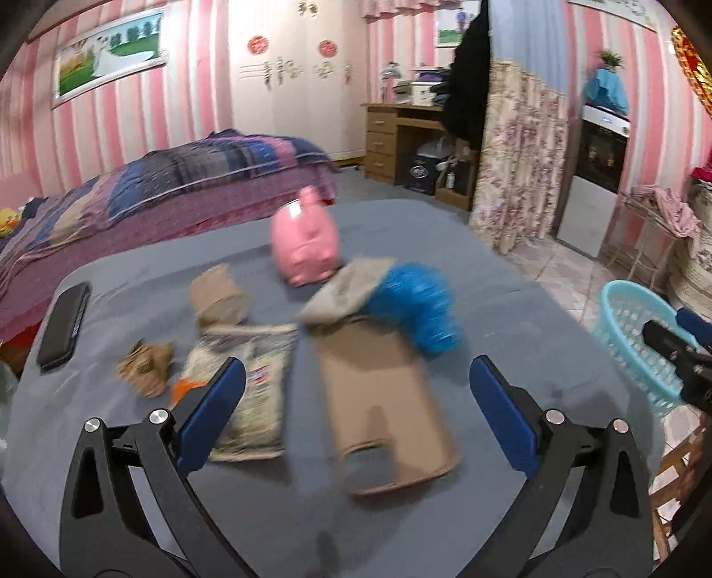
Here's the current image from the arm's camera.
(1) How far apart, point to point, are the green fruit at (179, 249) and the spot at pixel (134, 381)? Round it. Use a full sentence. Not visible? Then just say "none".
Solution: none
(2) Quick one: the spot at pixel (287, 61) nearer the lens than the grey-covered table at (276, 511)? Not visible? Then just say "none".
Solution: no
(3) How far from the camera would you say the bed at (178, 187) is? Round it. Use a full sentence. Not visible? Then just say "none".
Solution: Seen from the camera, the bed at (178, 187) lies at a depth of 86cm.
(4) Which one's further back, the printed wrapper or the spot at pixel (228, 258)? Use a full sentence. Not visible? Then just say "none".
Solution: Between the printed wrapper and the spot at pixel (228, 258), the greater distance from the camera belongs to the spot at pixel (228, 258).
